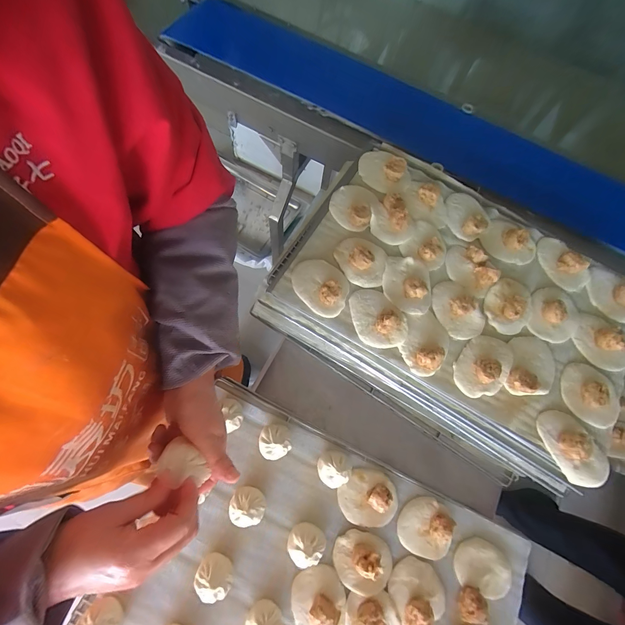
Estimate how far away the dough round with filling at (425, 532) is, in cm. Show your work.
Edges: (425, 496), (426, 559)
Physical size ≈ 9.9 cm
Apparent size = √((426 − 425)² + (559 − 496)²) = 63 px
Focal length ≈ 310 px
Distance from the camera = focal length × physical size ÷ apparent size = 310 × 9.9 ÷ 63 = 48.7 cm
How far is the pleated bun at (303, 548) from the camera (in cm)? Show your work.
Edges: (303, 521), (303, 569)
Physical size ≈ 7.1 cm
Apparent size = 569 − 521 = 48 px
Distance from the camera = focal length × physical size ÷ apparent size = 310 × 7.1 ÷ 48 = 45.9 cm
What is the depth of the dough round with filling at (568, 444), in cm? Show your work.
Edges: (545, 410), (601, 486)
Physical size ≈ 14.4 cm
Apparent size = √((601 − 545)² + (486 − 410)²) = 94 px
Distance from the camera = focal length × physical size ÷ apparent size = 310 × 14.4 ÷ 94 = 47.5 cm
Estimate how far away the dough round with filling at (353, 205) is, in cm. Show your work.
Edges: (359, 185), (344, 229)
Physical size ≈ 8.5 cm
Apparent size = √((359 − 344)² + (229 − 185)²) = 46 px
Distance from the camera = focal length × physical size ÷ apparent size = 310 × 8.5 ÷ 46 = 57.3 cm
